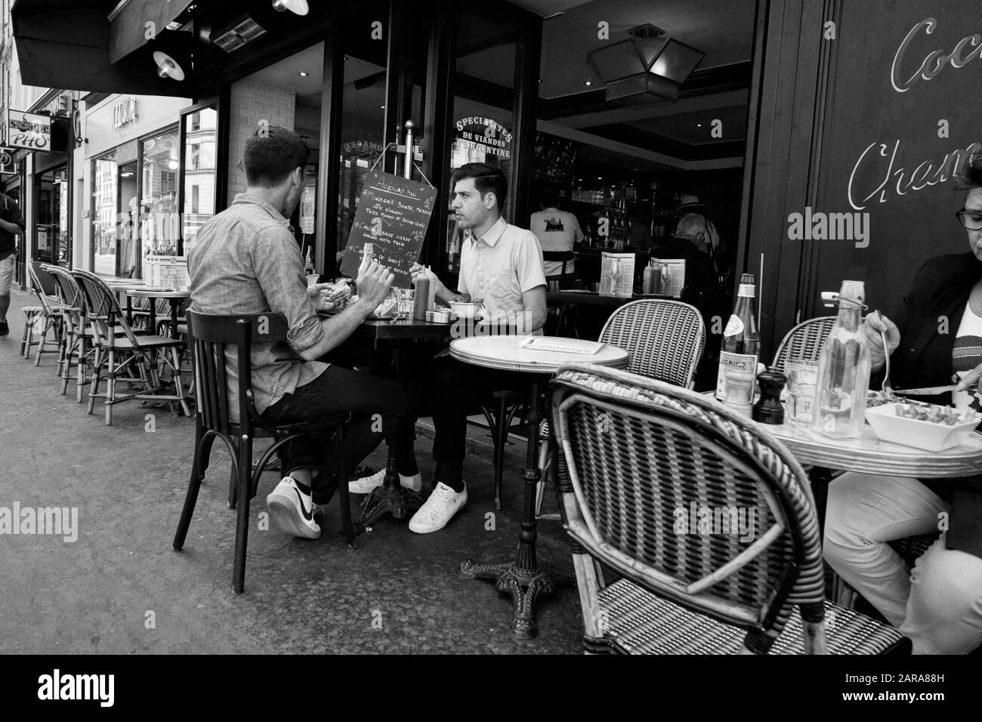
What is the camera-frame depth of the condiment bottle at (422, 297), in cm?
299.4
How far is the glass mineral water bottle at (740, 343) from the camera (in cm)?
161.0
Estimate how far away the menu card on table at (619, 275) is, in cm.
467.2
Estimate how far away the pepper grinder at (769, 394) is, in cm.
150.4
